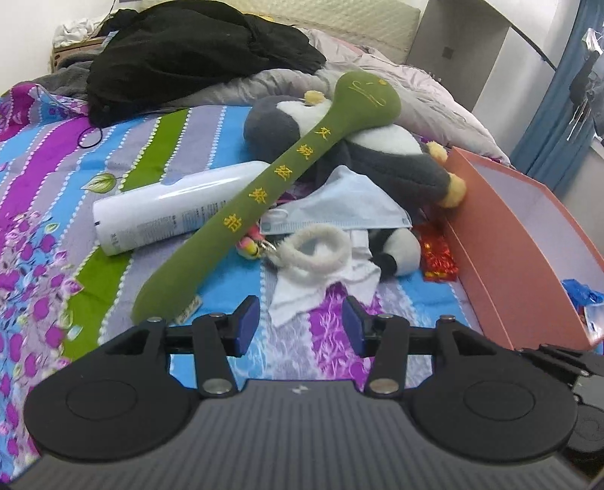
camera distance the penguin at pixel (378, 158) minus the point at (66, 253): 0.117 metres
additional distance the green plush at pixel (264, 200) beyond the point at (130, 324): 0.065 metres
the point at (136, 276) distance from lens: 0.243 metres
camera-to-point at (486, 292) distance: 0.292 metres
foreground pick, the point at (432, 336) vs the point at (285, 270): the point at (432, 336)
the point at (145, 89) camera range: 0.400 metres
